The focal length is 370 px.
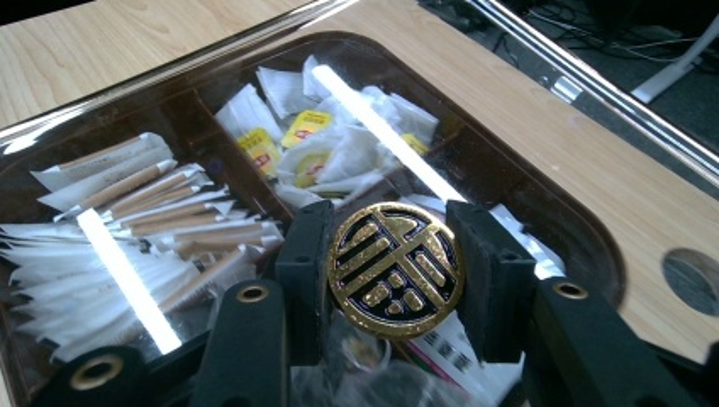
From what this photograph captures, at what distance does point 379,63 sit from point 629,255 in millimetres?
225

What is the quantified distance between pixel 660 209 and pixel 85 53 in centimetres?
50.5

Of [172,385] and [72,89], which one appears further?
[72,89]

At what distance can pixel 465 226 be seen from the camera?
0.089 meters

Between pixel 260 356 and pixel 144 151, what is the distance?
0.207m

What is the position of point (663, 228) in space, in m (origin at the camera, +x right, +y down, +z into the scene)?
(0.229, 0.019, 0.274)

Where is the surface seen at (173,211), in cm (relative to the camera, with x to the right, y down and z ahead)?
(-10.1, 0.4, 20.1)

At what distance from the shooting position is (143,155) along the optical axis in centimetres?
21.6

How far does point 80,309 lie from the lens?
16.1 centimetres

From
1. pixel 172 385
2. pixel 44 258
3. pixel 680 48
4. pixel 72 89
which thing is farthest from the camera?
pixel 680 48

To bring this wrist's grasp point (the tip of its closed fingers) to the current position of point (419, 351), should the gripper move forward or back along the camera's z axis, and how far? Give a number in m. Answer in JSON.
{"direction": "forward", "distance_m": 0.067}

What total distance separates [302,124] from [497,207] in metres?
0.137

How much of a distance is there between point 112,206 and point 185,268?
0.071 meters

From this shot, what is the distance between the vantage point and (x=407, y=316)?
8.5 centimetres

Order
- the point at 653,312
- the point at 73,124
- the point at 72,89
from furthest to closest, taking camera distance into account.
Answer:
the point at 72,89
the point at 653,312
the point at 73,124

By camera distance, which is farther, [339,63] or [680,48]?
[680,48]

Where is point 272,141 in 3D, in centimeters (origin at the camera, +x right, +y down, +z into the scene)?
(-5.6, -4.0, 23.8)

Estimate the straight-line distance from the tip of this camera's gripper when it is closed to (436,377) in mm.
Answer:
82

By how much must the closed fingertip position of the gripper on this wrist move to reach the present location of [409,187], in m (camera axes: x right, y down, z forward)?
(0.022, -0.016, 0.112)

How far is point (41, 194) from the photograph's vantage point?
0.657 feet

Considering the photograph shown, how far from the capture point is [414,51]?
369 mm

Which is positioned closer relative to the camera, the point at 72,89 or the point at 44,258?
the point at 44,258

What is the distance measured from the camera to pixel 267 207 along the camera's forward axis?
0.203m

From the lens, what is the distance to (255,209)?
20.5cm

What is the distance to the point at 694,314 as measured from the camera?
23.9cm

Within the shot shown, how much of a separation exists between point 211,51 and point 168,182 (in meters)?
0.185

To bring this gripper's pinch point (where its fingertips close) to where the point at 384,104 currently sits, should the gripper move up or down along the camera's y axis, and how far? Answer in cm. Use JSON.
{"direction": "up", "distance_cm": 7.3}
